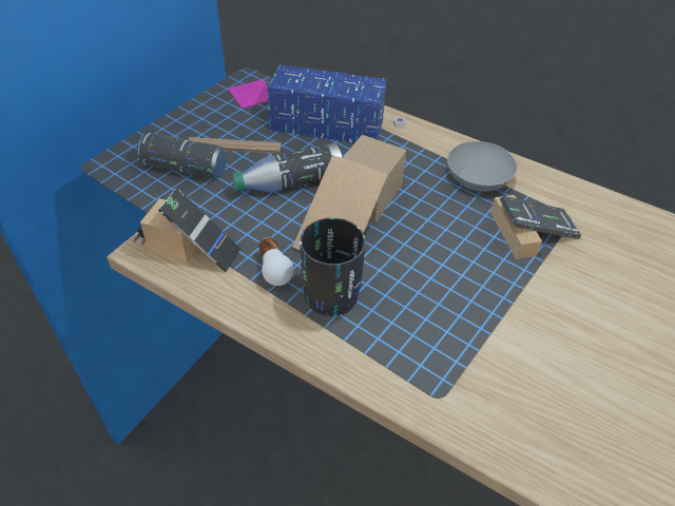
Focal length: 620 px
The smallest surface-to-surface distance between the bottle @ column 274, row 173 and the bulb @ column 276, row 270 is 0.111 m.
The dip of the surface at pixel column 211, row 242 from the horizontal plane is 46°.
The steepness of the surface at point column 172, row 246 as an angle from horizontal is 90°.
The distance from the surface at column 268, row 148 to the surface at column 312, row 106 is 0.102 m.
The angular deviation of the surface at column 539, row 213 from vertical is 68°.
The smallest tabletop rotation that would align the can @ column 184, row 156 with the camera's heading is 77°.
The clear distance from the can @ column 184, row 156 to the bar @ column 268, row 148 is 0.026 m.
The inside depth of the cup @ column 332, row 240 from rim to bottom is 0.100 m.
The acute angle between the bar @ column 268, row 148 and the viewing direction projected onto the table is 88°.
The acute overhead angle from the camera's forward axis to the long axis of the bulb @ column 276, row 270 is 22°.
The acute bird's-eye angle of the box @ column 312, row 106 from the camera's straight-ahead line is 79°.
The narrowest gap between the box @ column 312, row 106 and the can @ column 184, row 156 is 0.117 m.
